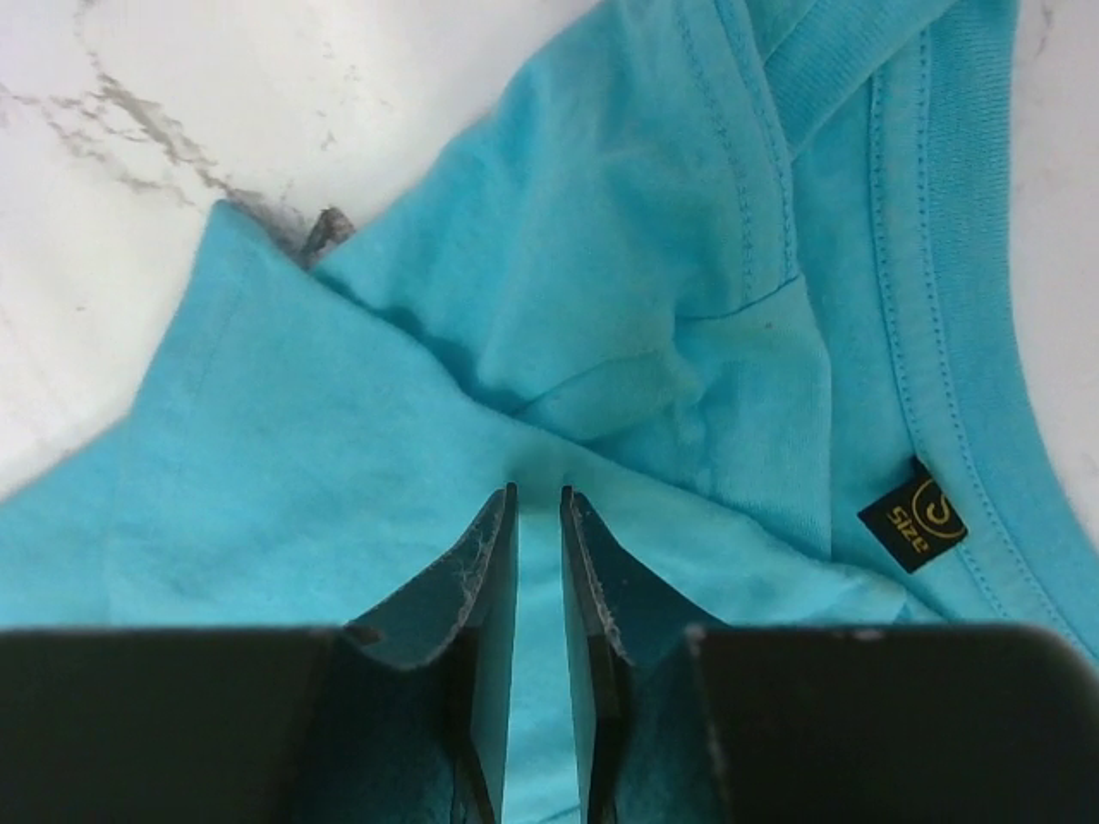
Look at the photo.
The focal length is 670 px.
Q1. distance from the black size label located at x=917, y=524 to the teal t-shirt located at x=696, y=287, in cm? Reply in plain English.
A1. My estimate is 6.8 cm.

Q2. Width of the black size label please. I need it in cm. Reply in plain English.
A2. Something like 1.6 cm.

Q3. What's the distance to the black size label from the camera position, in cm? Reply in plain English.
A3. I'd say 13.9 cm.

Q4. Depth reading at the teal t-shirt, in cm? Reply in plain English.
A4. The camera is 13.5 cm from the teal t-shirt.

